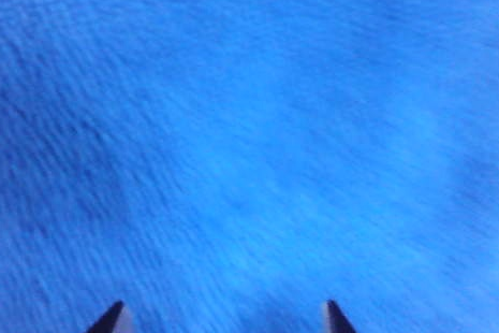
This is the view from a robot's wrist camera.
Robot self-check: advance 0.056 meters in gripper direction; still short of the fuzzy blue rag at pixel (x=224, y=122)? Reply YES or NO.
NO.

